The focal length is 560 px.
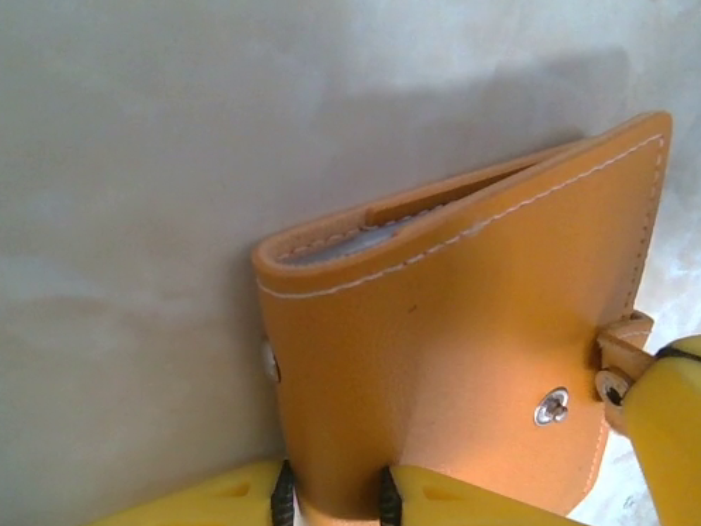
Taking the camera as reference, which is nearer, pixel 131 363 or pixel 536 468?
pixel 131 363

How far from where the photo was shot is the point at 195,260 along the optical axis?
6.8cm

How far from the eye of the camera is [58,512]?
71mm

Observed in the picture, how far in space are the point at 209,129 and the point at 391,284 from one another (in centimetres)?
2.8

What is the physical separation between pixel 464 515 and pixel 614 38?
0.276 ft

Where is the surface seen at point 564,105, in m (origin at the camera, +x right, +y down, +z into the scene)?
(0.038, -0.028, 0.100)

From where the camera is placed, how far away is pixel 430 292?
0.245 feet

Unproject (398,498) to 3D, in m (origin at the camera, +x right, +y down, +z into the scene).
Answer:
(0.007, 0.032, 0.075)

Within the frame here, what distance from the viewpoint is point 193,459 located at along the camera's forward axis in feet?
0.265

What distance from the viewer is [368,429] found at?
3.13 inches

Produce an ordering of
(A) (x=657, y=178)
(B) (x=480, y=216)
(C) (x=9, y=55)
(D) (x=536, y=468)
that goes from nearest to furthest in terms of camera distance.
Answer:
(C) (x=9, y=55)
(B) (x=480, y=216)
(A) (x=657, y=178)
(D) (x=536, y=468)

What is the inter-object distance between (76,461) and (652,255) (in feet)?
0.466

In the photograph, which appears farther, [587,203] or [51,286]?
[587,203]

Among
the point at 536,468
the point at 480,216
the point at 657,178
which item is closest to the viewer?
the point at 480,216

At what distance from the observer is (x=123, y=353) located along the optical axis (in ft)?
0.221

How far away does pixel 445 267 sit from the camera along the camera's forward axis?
2.92 inches

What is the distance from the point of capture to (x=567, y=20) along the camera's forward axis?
9.1cm

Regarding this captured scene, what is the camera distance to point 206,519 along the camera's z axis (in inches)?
2.69

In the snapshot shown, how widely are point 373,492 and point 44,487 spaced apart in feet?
0.156

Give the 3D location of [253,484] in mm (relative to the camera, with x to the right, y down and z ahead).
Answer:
(-14, 32, 79)

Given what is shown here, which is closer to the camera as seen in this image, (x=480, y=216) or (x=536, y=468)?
(x=480, y=216)

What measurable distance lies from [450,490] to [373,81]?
5.7 cm

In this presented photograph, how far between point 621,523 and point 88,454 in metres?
0.257
